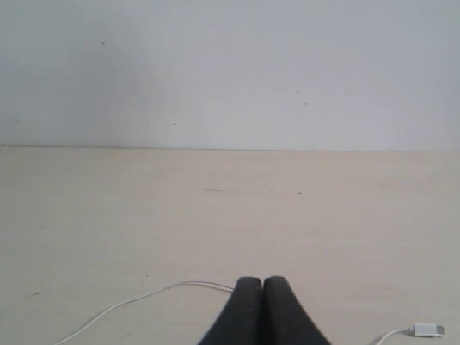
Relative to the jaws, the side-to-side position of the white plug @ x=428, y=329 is 14.6 cm to the right.
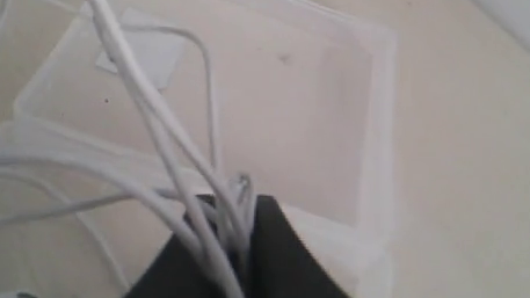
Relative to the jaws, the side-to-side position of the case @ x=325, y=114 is 3.4 cm to the right.
